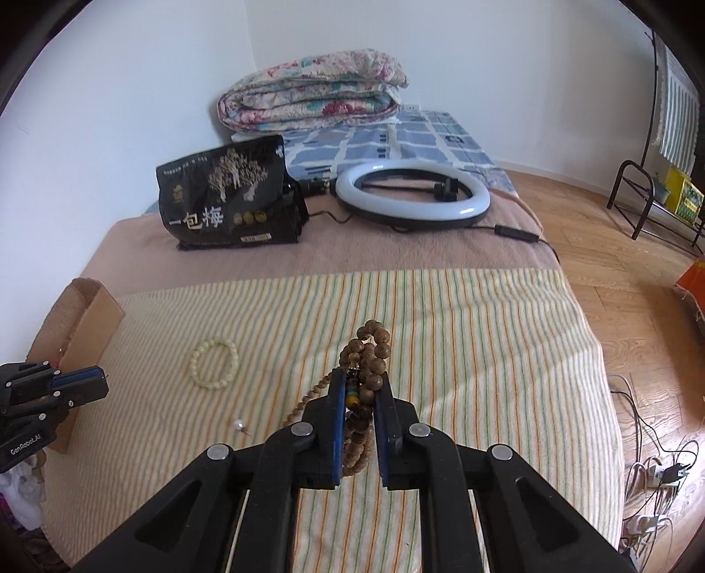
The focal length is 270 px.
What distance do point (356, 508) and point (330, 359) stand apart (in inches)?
5.06

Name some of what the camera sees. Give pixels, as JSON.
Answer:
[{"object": "ring light", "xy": [414, 194]}, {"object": "long brown wooden bead necklace", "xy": [375, 348]}]

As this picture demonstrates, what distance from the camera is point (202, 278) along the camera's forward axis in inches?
13.13

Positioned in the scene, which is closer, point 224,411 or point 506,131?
point 224,411

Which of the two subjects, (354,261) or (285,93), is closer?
(354,261)

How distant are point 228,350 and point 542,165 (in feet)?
6.024

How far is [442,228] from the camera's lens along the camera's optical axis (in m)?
0.340

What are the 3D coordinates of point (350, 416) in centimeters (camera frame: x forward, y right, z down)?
(10.6, -0.2, 4.6)

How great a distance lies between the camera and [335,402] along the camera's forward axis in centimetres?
9.0

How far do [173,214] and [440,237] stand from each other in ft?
1.327

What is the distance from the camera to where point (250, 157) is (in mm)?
288

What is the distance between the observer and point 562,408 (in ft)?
0.573

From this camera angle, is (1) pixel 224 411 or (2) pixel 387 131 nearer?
(1) pixel 224 411

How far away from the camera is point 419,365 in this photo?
8.75 inches

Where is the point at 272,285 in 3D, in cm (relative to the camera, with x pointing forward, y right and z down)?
(30.1, -9.5, -2.4)

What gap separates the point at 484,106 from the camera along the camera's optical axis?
1.040m

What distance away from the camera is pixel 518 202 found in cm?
40.5

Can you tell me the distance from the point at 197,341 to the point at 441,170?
0.495m
